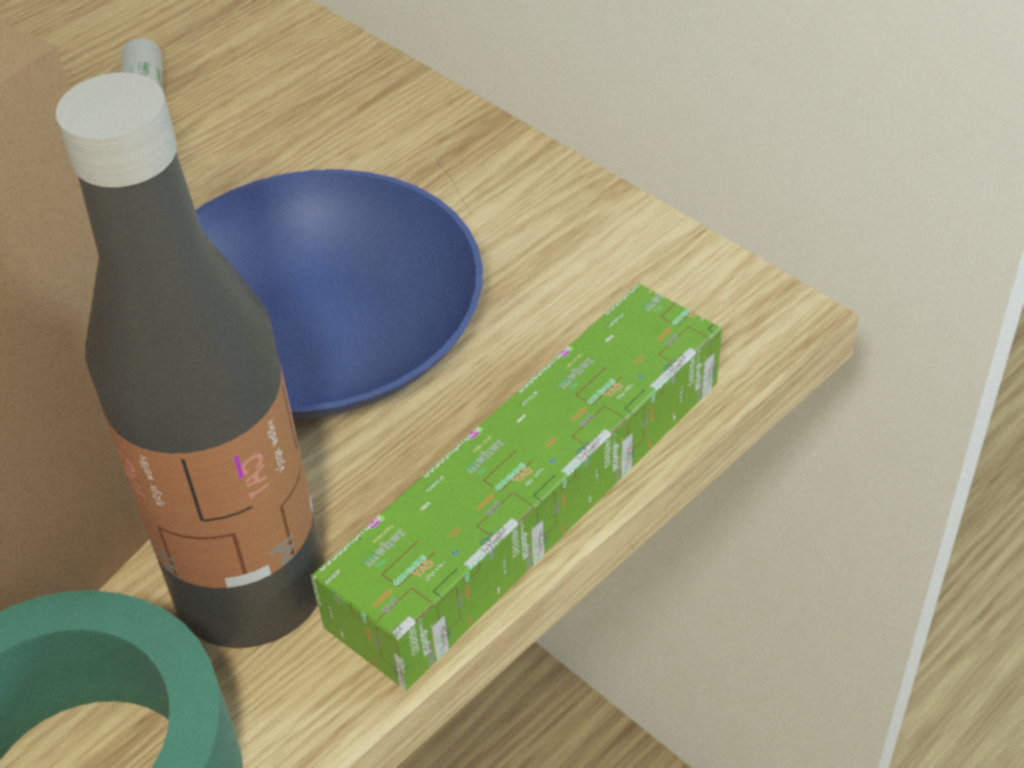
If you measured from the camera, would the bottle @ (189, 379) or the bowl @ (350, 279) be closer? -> the bottle
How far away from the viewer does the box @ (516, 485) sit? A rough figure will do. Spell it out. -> twenty-three inches
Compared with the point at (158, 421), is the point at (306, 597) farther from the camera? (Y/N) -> Y
